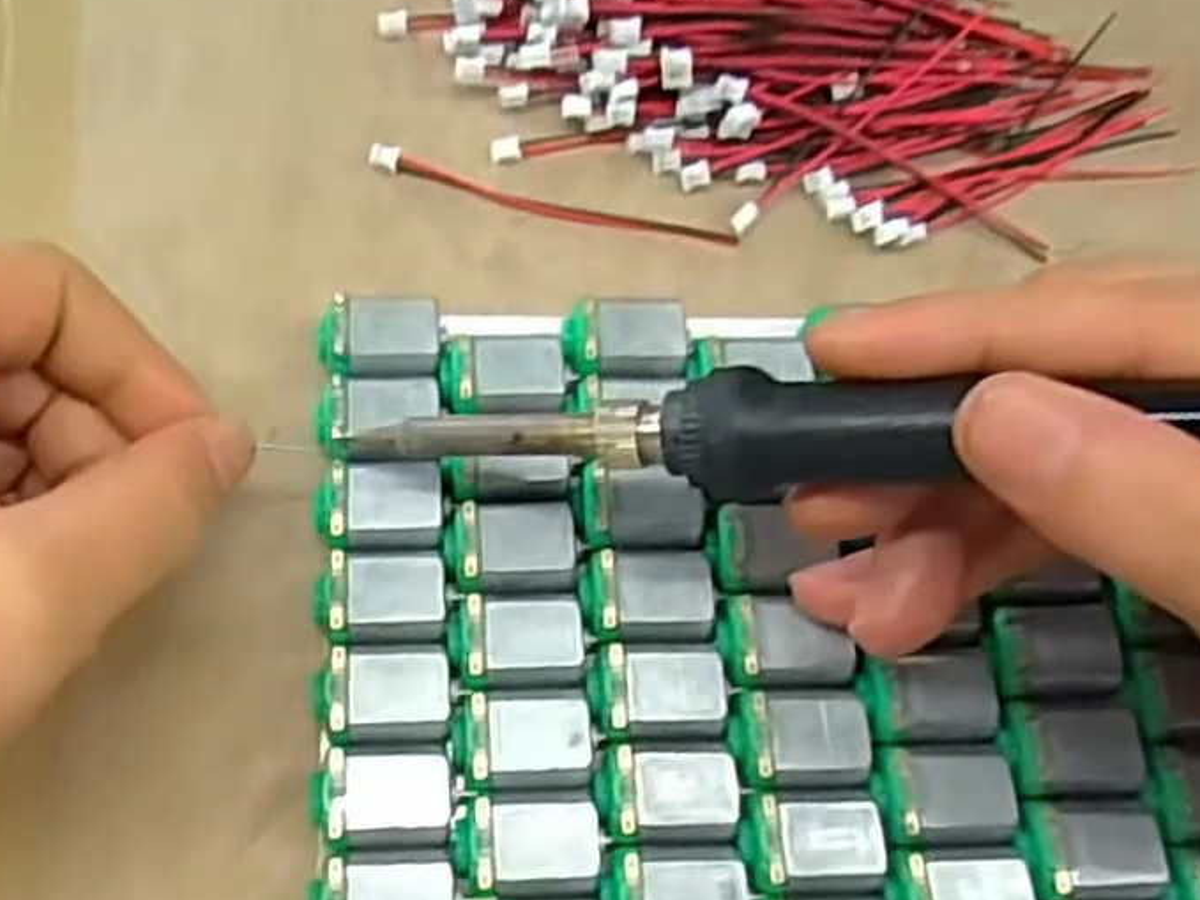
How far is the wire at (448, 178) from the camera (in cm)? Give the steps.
Edges: (369, 153), (735, 245)
True size ≈ 9.1 cm
Size in pixels = √((735 − 369)² + (245 − 153)²) = 377 px
Focal length ≈ 1230 px
Distance from the camera = focal length × true size ÷ size in pixels = 1230 × 9.1 ÷ 377 = 29.7 cm
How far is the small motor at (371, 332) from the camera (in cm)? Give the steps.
Edges: (316, 338), (440, 338)
True size ≈ 2.7 cm
Size in pixels = 440 − 316 = 124 px
Distance from the camera = focal length × true size ÷ size in pixels = 1230 × 2.7 ÷ 124 = 26.8 cm
